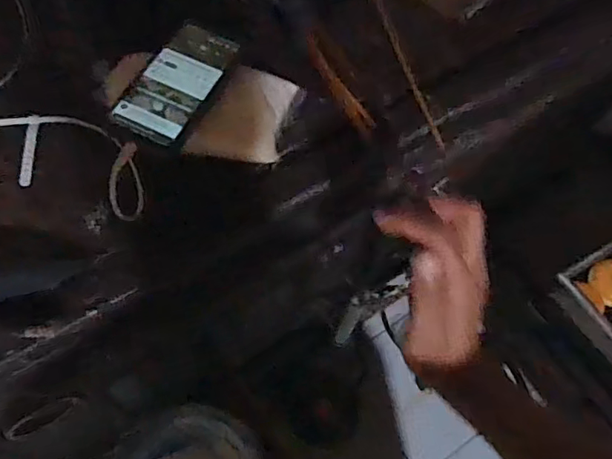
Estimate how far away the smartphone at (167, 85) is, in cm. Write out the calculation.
Edge pixels: (213, 34), (137, 134)
Real span across the view ~ 12.3 cm
Span in pixels = sqrt((213 - 137)**2 + (134 - 34)**2) = 126 px
Focal length ~ 530 px
Depth = focal length * real span / span in pixels = 530 * 12.3 / 126 = 51.7 cm
